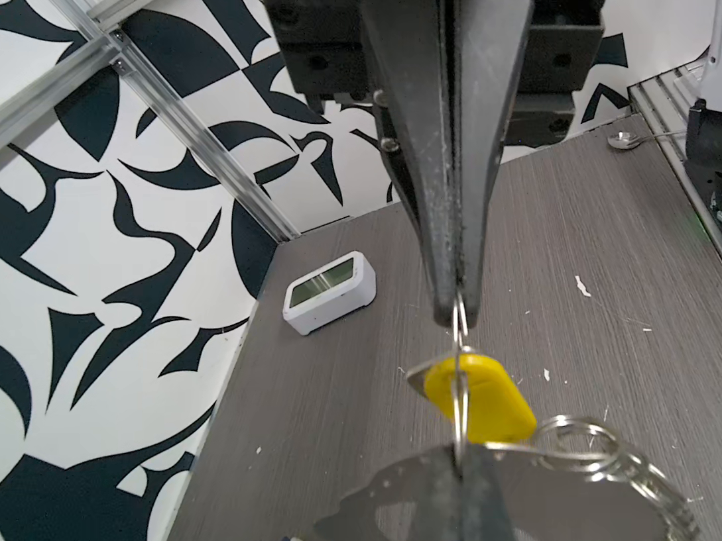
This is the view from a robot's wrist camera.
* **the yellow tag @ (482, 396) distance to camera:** 4.4 inches
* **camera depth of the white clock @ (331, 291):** 27.0 inches
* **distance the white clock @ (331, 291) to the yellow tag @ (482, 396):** 22.8 inches
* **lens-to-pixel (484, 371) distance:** 4.2 inches
